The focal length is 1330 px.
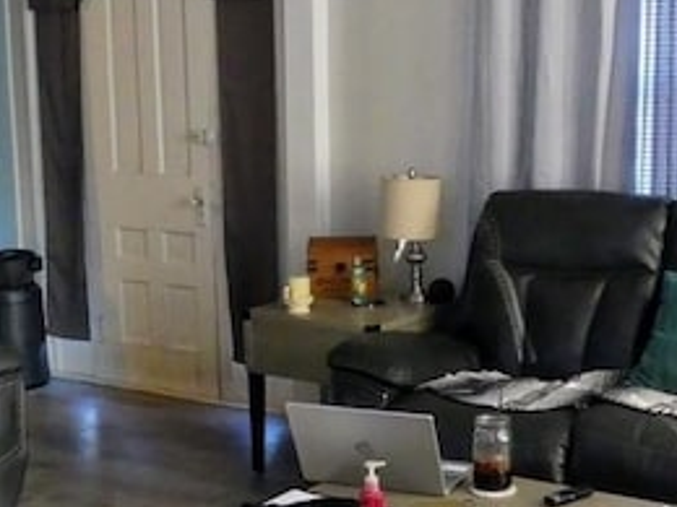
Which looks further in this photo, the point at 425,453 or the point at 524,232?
the point at 524,232

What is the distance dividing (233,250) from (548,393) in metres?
2.06

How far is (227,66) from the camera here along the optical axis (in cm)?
551

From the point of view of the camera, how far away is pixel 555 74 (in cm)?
457

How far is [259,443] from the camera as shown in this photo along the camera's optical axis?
15.7 feet

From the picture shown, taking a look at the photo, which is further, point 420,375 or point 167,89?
point 167,89

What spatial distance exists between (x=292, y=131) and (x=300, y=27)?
1.32 ft

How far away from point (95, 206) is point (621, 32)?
2703mm

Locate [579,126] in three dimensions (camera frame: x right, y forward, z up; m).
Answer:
(0.83, 4.57, 0.44)

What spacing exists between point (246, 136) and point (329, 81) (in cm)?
47

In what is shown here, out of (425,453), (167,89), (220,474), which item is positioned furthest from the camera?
(167,89)

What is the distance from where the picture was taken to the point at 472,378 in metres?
4.07

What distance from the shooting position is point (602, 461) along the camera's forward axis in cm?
349

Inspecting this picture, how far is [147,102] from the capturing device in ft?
19.1

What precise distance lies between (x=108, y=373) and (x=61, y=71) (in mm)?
1399

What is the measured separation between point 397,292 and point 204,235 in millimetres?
1089

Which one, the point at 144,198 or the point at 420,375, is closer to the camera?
the point at 420,375

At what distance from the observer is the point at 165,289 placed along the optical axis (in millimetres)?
5938

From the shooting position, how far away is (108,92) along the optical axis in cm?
596

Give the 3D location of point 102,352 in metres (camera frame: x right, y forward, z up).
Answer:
(-1.10, 6.24, -0.46)

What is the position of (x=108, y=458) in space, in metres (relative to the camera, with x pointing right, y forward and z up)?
(-0.87, 5.02, -0.78)

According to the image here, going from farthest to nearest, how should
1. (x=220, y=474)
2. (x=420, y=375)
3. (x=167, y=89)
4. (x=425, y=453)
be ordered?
(x=167, y=89)
(x=220, y=474)
(x=420, y=375)
(x=425, y=453)

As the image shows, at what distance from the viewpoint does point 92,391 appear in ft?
20.0
